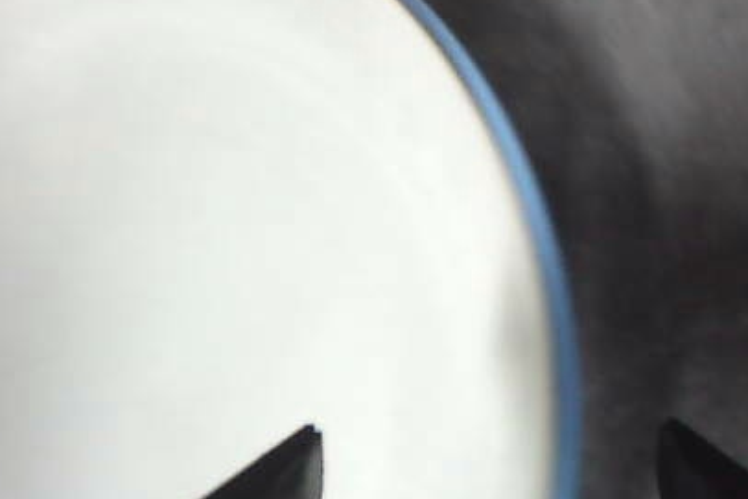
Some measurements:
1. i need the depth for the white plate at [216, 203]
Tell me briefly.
Estimated at 0.186 meters.
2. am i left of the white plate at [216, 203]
no
